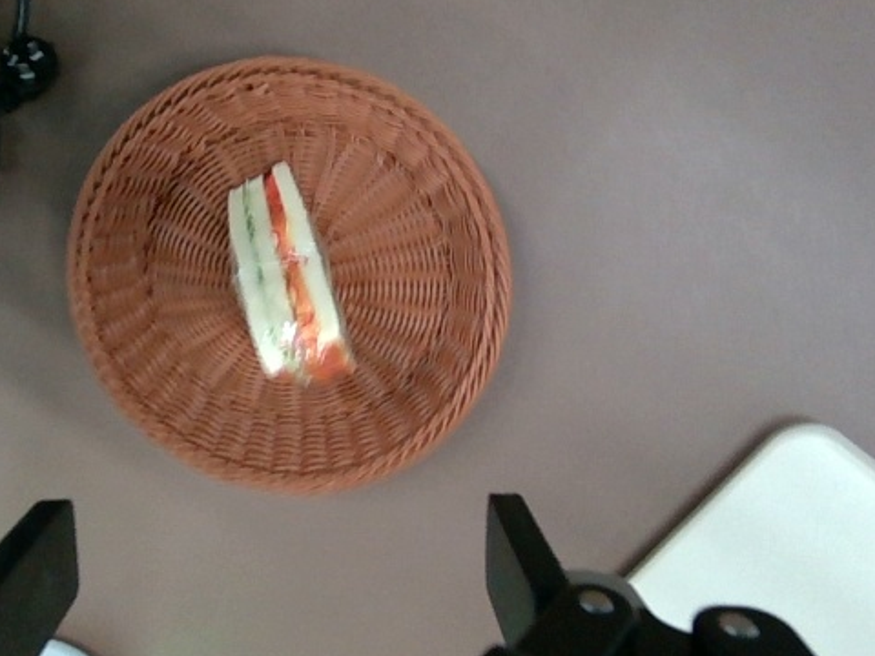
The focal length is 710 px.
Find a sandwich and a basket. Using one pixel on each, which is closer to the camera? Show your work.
Sandwich: at (283, 277), depth: about 42.0 cm
Basket: at (405, 190), depth: about 48.6 cm
Depths: 42.0 < 48.6
Closer: sandwich
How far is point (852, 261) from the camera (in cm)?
48.1
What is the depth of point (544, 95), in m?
0.476
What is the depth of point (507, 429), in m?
0.530
